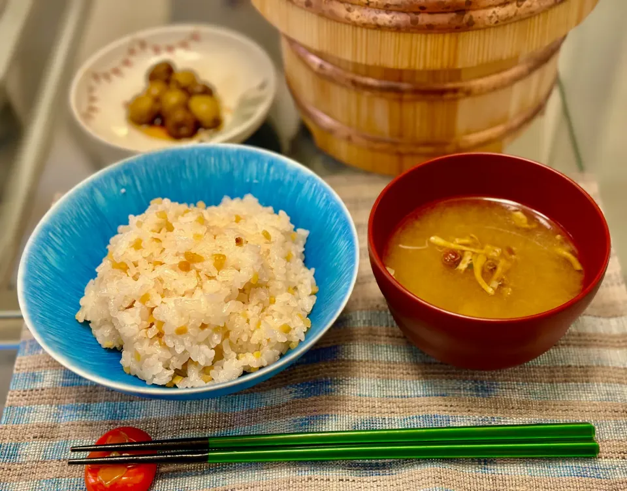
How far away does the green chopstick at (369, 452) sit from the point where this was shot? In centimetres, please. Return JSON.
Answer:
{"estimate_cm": 35.8}
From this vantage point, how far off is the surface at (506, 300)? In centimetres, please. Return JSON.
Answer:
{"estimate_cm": 37.6}
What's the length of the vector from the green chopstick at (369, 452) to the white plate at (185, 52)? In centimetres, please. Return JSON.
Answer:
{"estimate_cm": 32.8}
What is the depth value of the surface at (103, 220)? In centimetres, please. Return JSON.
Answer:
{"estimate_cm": 42.5}
